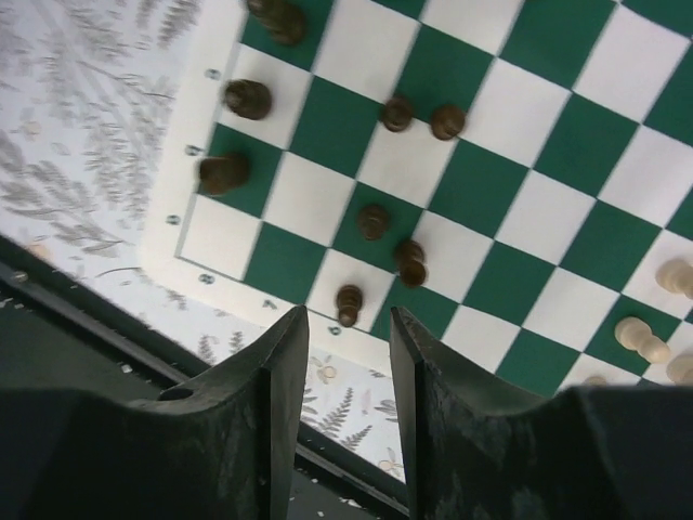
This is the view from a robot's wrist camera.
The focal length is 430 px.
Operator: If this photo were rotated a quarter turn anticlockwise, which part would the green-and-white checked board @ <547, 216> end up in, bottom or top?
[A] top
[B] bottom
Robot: [A] top
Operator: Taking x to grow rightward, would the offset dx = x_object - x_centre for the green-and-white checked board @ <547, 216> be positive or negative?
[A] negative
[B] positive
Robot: [B] positive
